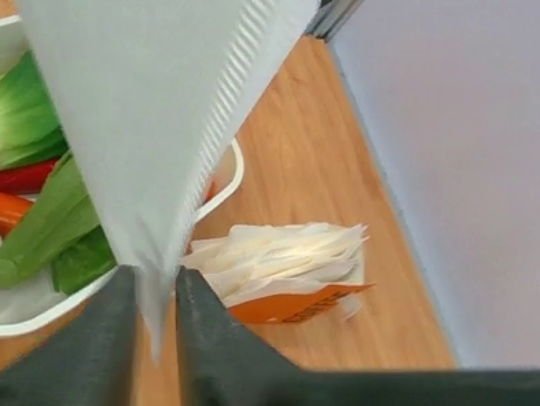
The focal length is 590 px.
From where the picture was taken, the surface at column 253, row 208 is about 71.4 cm away.
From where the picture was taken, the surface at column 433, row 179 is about 83.4 cm away.
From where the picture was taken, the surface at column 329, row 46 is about 100.6 cm away.
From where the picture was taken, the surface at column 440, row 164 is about 82.8 cm away.
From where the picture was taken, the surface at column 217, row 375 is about 7.9 cm away.
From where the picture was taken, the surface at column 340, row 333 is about 68.6 cm away.
